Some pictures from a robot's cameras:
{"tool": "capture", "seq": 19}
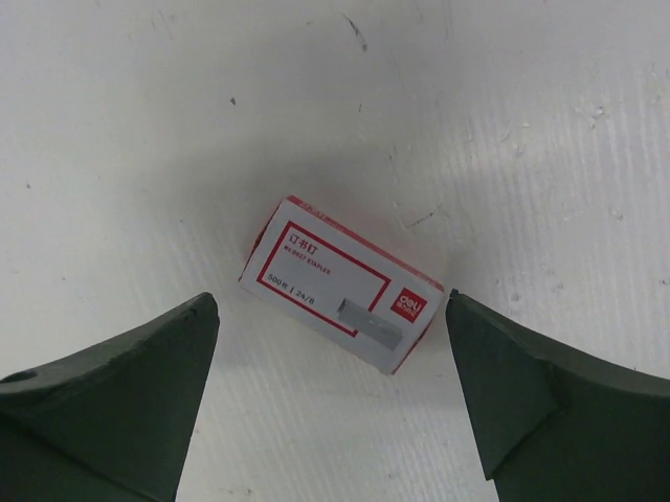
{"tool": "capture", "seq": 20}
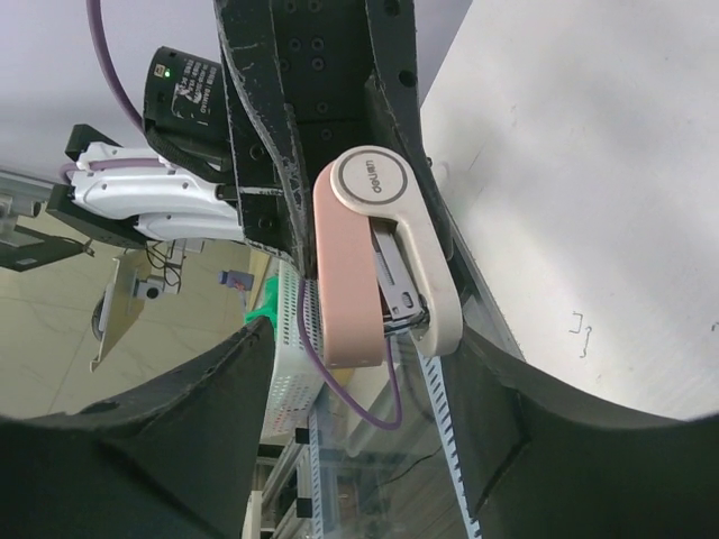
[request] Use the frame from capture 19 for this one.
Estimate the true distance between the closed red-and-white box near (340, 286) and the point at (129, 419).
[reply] 8.3 cm
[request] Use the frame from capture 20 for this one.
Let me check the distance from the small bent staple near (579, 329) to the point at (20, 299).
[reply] 331.2 cm
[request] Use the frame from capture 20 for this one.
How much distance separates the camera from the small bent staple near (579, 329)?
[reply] 28.5 cm
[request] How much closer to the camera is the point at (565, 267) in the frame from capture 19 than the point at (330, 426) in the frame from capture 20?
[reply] 54.3 cm
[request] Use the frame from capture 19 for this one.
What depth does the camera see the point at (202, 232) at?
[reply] 16.6 cm
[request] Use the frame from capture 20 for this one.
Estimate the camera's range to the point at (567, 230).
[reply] 31.2 cm
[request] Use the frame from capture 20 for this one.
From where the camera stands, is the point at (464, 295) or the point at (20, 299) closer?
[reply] The point at (464, 295)
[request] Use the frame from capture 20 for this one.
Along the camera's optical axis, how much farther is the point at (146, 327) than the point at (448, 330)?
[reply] 266.2 cm
